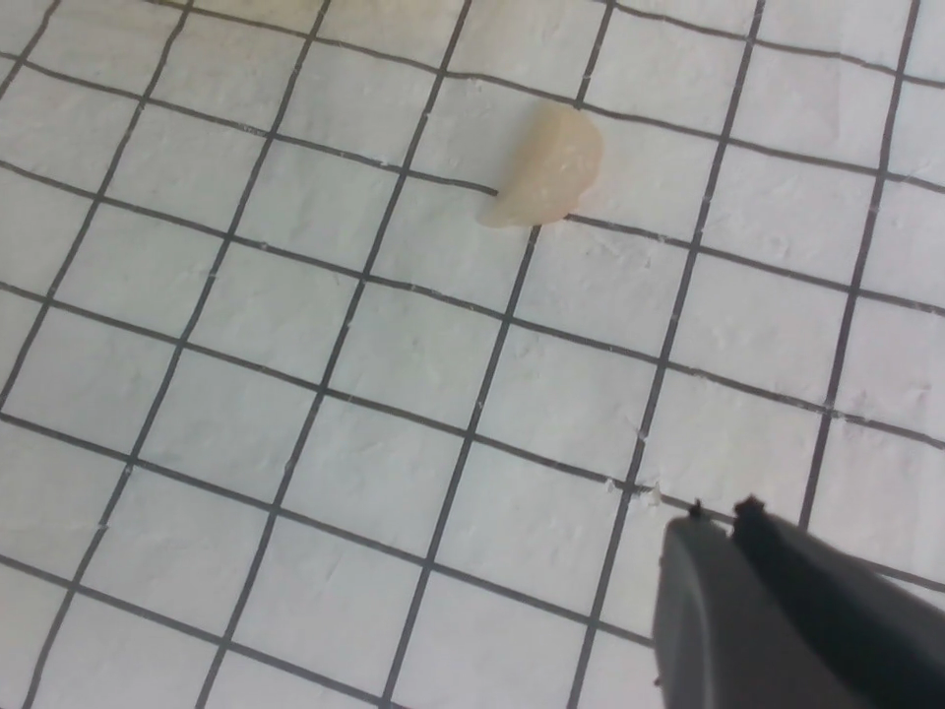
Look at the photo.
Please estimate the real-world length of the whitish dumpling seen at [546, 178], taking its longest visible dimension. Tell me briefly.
Estimated 4.4 cm.
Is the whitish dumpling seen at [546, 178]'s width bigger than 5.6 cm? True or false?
false
